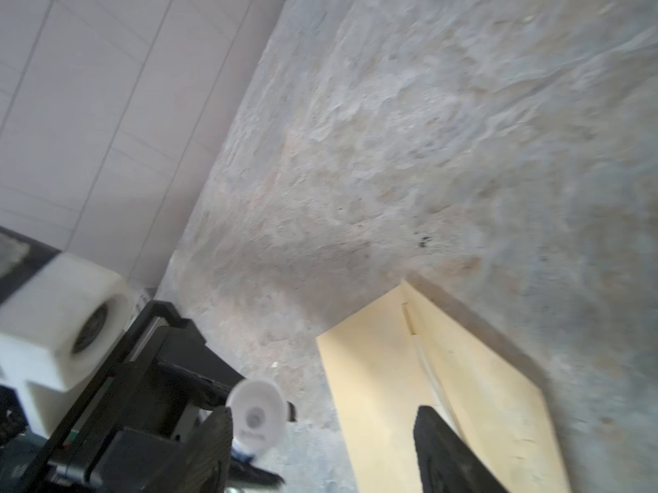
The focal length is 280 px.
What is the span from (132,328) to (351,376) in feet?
0.62

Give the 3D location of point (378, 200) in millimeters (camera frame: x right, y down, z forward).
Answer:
(53, -45, 311)

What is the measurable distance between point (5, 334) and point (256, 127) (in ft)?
1.73

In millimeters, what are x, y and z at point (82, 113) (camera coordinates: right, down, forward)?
(-453, -228, 506)

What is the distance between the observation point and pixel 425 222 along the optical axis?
0.884ft

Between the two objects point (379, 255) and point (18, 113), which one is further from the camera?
point (18, 113)

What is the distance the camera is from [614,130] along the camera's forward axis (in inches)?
8.19

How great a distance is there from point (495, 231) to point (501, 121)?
3.83 inches

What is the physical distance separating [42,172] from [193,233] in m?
0.27

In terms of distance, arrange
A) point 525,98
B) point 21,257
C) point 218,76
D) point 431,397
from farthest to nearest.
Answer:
point 218,76 > point 525,98 > point 431,397 > point 21,257

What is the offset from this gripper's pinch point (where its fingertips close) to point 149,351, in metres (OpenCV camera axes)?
(-0.090, -0.005, 0.049)

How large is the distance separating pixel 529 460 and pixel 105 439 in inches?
9.44

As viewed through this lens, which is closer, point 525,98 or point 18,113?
point 525,98

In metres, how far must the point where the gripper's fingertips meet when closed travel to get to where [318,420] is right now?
0.21

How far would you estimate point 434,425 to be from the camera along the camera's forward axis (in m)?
0.08

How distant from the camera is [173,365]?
13.7 cm

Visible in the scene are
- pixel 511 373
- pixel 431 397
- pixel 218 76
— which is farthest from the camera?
pixel 218 76

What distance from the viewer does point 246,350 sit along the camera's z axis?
1.201 feet

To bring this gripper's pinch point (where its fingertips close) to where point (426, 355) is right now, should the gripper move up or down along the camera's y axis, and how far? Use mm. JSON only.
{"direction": "down", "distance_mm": 29}

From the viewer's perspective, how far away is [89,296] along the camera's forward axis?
8.5 centimetres

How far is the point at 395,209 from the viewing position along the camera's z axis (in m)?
0.29

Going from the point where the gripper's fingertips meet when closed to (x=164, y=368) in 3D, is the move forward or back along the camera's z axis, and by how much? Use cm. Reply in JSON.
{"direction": "forward", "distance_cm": 4.6}

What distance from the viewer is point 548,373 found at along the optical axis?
0.601 ft

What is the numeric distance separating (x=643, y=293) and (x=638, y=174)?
0.07m

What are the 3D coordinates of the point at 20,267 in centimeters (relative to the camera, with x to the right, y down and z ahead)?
(-9.5, 0.6, 8.0)

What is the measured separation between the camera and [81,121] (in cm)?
50.7

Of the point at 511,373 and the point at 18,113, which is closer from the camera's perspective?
the point at 511,373
